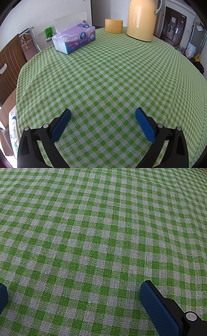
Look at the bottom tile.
The depth of the spot at pixel (38, 232) is 141 mm.
The z-distance from the camera to the spot at pixel (139, 207) is 175 mm.
From the spot at pixel (139, 207) to the spot at pixel (94, 330) it is 132 mm.
The camera sees the spot at pixel (141, 282) at a depth of 130 mm.
